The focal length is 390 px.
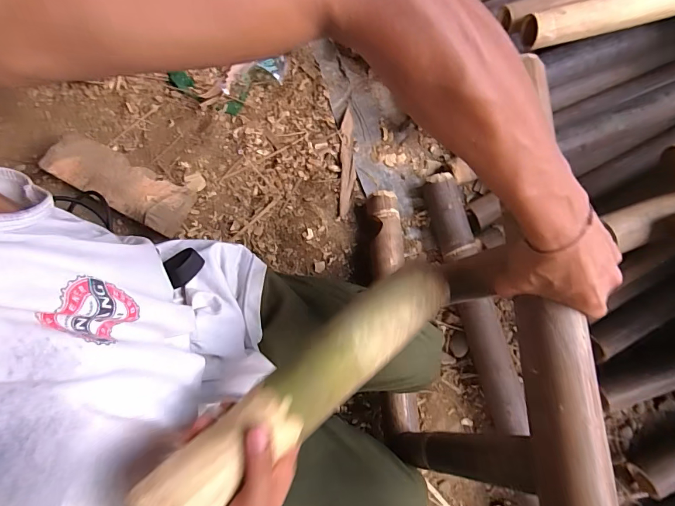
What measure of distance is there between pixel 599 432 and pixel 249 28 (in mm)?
401

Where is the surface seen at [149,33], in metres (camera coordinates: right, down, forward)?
(-0.080, -0.094, 0.166)

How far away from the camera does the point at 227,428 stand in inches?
12.84

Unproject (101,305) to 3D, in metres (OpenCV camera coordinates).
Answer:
(-0.160, 0.035, 0.262)

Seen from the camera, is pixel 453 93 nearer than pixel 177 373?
Yes

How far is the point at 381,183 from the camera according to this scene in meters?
0.809

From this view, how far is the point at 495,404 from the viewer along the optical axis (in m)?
0.686

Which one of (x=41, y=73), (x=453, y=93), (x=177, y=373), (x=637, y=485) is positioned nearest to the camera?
(x=41, y=73)

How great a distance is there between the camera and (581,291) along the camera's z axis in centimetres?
32.3

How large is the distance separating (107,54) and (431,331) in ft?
1.739

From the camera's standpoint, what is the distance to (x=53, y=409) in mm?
268

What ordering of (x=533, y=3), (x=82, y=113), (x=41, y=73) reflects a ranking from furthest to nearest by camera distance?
(x=82, y=113)
(x=533, y=3)
(x=41, y=73)

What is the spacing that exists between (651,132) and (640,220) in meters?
0.352

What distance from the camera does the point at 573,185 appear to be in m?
0.287

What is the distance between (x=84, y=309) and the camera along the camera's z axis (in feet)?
0.820

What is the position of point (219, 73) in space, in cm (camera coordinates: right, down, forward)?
(-26.0, -39.6, 85.5)

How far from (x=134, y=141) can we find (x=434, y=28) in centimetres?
80.9

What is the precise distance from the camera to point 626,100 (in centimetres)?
75.6

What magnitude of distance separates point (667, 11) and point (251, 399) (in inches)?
32.77

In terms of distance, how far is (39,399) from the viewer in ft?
0.832

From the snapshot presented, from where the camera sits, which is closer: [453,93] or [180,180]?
[453,93]

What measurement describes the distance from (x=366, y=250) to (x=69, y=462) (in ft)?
1.886

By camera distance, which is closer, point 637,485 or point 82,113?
point 637,485
